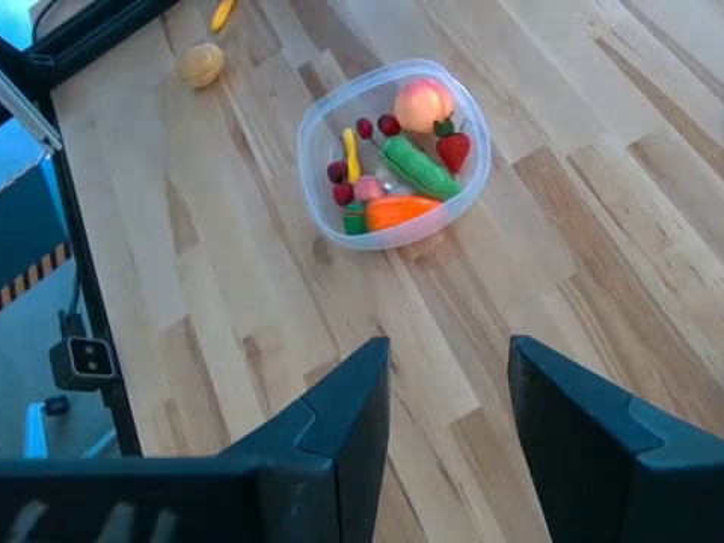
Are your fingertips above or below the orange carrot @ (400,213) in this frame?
The fingertips appear below the orange carrot @ (400,213) in the frame.
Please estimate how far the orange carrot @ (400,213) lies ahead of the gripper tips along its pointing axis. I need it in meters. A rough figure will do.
0.34 m ahead.
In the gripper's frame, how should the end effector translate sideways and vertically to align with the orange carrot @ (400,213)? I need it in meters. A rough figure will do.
It's 0.02 m left and 0.05 m down in the gripper's frame.
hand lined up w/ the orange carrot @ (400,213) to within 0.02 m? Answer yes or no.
No.
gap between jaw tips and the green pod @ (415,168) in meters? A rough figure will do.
My estimate: 0.35 m.
